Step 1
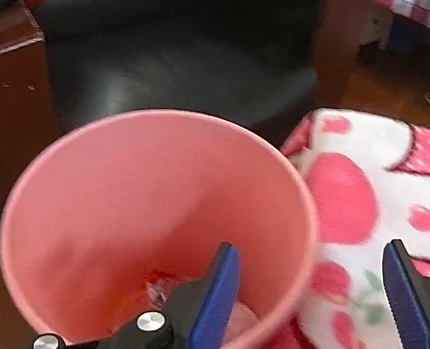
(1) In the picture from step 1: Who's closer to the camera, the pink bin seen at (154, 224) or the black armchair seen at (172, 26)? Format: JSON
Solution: {"value": "pink bin"}
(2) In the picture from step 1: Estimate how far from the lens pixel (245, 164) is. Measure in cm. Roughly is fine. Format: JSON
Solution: {"value_cm": 32}
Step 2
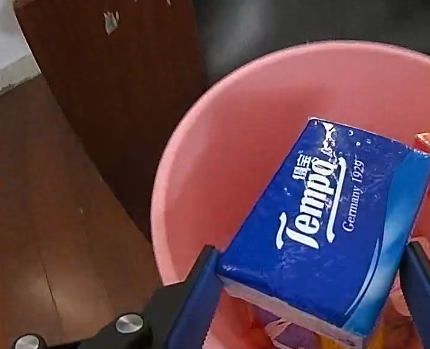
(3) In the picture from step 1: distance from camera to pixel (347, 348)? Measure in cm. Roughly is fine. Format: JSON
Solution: {"value_cm": 20}
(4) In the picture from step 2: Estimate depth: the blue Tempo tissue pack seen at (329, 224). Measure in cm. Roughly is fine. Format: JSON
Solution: {"value_cm": 11}
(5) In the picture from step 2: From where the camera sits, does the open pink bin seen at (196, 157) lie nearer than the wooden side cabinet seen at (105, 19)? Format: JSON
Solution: {"value": true}
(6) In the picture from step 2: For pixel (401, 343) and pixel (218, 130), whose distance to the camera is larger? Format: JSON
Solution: {"value": "pixel (401, 343)"}
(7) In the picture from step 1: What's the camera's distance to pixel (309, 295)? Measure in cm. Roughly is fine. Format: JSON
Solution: {"value_cm": 23}
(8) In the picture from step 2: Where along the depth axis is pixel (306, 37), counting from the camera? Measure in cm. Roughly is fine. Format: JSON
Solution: {"value_cm": 52}
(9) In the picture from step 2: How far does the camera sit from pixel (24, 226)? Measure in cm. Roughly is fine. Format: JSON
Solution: {"value_cm": 82}
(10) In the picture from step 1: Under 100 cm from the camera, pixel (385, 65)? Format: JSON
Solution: {"value": false}
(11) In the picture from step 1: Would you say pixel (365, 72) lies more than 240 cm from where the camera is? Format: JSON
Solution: {"value": false}
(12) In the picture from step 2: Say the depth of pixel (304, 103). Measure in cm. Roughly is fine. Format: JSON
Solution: {"value_cm": 25}
